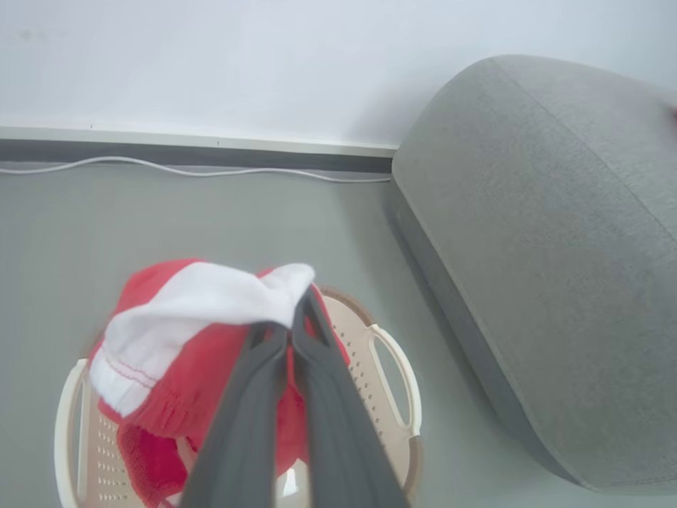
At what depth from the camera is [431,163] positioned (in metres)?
0.569

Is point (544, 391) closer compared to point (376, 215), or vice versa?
point (544, 391)

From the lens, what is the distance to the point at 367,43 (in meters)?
0.593

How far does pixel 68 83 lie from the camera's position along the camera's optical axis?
1.573 ft

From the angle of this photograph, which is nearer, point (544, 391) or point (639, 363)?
point (639, 363)

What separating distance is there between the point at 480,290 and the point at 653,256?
0.609 ft

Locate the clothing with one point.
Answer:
(183, 318)

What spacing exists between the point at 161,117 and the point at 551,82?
0.589 meters

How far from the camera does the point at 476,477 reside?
48.6 centimetres

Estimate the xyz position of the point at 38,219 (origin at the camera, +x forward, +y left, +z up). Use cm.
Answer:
(48.5, 47.1, 5.7)

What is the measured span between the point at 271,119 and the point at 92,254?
395 millimetres

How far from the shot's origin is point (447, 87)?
56.1cm

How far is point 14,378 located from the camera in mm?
356

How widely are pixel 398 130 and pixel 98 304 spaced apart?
66.8cm

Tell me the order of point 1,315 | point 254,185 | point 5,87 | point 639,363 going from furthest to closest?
1. point 254,185
2. point 5,87
3. point 1,315
4. point 639,363

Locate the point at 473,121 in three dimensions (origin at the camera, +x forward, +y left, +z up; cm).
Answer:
(50.2, -18.5, 18.2)

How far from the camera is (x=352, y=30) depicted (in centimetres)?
56.5

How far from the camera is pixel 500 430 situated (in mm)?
543
